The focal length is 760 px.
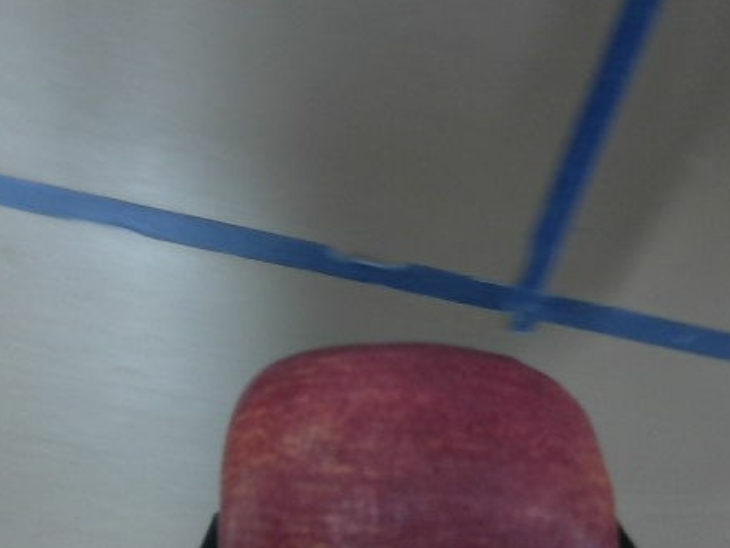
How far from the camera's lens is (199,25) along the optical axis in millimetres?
202

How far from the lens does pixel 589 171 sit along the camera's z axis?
8.74 inches

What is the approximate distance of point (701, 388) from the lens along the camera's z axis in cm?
25.4

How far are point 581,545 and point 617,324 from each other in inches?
5.24

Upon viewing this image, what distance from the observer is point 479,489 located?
11.9 cm

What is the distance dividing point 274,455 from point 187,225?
4.60 inches

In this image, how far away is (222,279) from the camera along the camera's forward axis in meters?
0.234

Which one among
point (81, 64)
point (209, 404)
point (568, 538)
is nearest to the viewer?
point (568, 538)

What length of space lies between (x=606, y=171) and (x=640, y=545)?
5.78 inches

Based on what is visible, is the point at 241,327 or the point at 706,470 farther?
the point at 706,470

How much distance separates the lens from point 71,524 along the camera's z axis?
0.899 feet

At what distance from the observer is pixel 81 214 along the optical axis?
0.736 feet

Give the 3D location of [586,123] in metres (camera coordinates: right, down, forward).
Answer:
(0.063, -0.043, 0.216)

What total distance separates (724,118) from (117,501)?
0.234m

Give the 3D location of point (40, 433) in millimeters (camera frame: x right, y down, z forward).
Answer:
(-111, 55, 257)

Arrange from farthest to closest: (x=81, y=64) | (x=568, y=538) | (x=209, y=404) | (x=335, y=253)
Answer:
(x=209, y=404)
(x=335, y=253)
(x=81, y=64)
(x=568, y=538)

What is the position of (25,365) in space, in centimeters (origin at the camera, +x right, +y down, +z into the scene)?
(-11.1, 3.0, 24.6)

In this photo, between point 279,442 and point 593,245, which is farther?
point 593,245

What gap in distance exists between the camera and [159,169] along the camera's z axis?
0.219 m

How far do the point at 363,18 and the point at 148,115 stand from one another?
66mm

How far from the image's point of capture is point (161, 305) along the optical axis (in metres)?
0.238

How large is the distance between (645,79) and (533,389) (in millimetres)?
114
